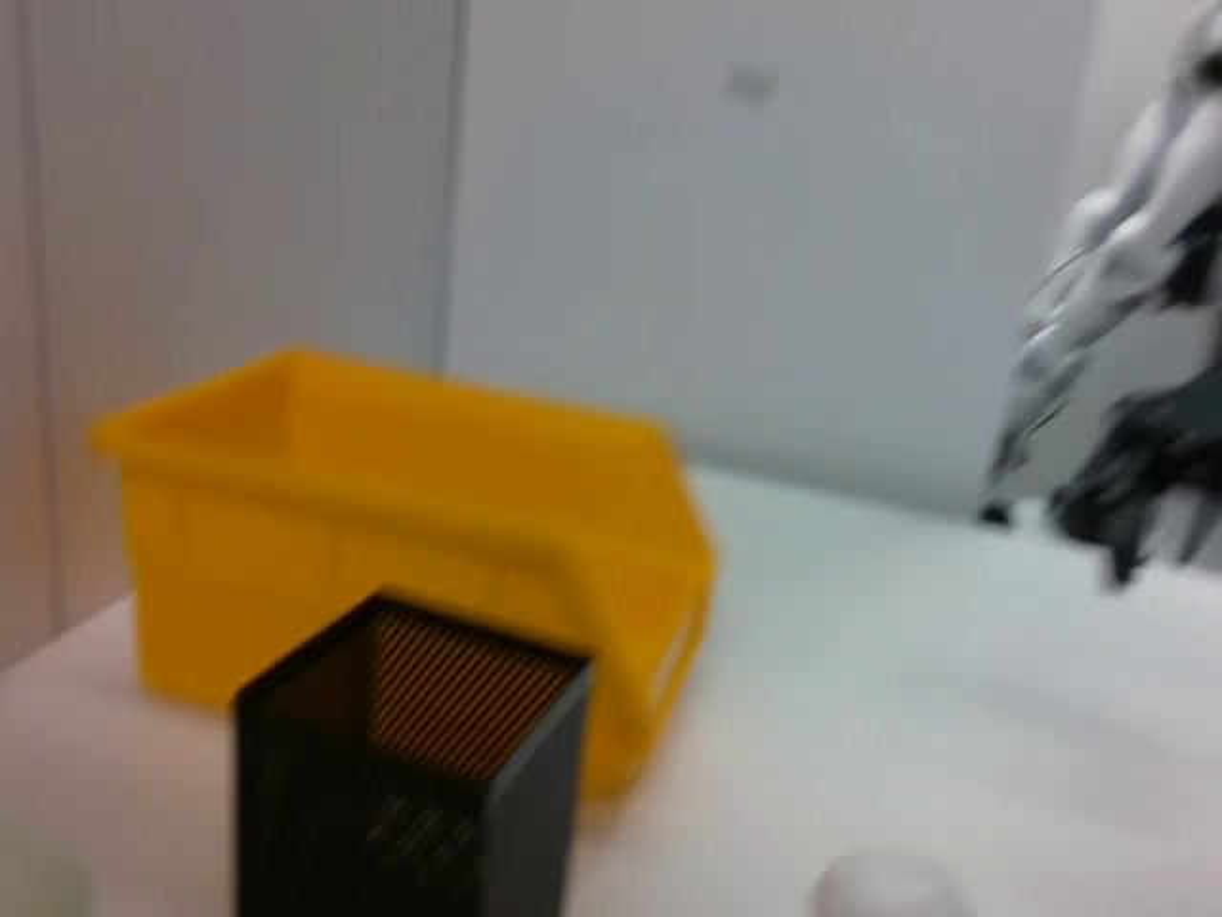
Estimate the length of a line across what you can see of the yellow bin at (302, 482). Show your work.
Physical size ≈ 24.1 cm
Opposite edges: (125, 503), (704, 626)
Size in the image = √((704 − 125)² + (626 − 503)²) = 592 px
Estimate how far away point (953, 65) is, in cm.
72.1
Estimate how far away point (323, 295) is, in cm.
66.9
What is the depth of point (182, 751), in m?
0.442
